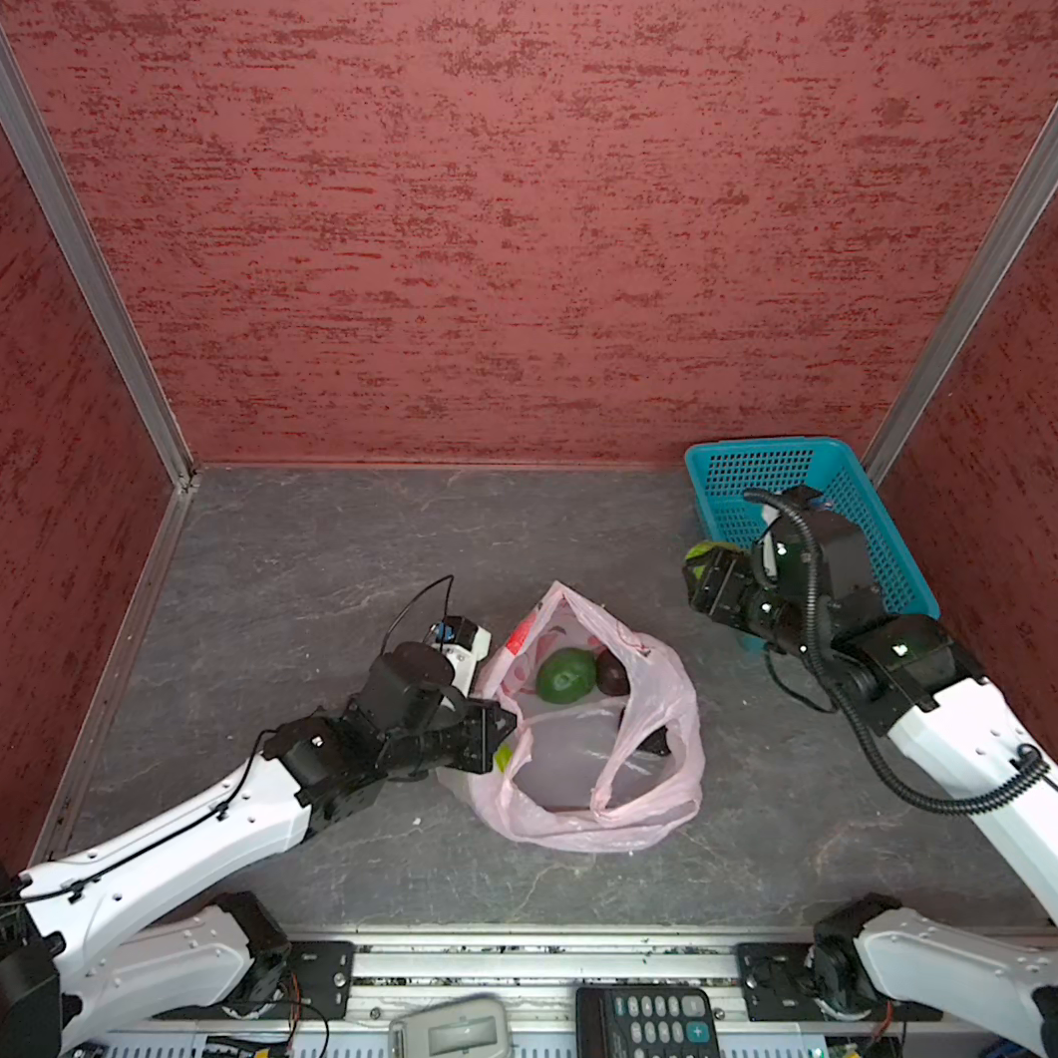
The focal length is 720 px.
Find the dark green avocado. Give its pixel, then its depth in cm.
(565, 675), 92.7 cm
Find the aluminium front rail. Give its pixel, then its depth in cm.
(537, 979), 76.8 cm
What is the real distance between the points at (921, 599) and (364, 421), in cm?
86.2
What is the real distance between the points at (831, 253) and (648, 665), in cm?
62.1
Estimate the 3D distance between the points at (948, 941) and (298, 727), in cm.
54.8
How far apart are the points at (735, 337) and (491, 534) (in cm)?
47.3
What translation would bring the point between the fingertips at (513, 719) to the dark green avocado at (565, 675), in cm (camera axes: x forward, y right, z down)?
14.3, 7.1, -2.0
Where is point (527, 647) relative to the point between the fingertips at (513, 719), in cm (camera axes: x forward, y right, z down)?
-1.9, 1.4, -8.1
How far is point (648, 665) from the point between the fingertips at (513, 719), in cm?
16.0
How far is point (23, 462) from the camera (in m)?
0.855
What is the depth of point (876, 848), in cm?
85.3
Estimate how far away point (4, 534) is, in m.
0.814
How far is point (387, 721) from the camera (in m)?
0.595
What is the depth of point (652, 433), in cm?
121.4
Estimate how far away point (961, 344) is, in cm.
105.3
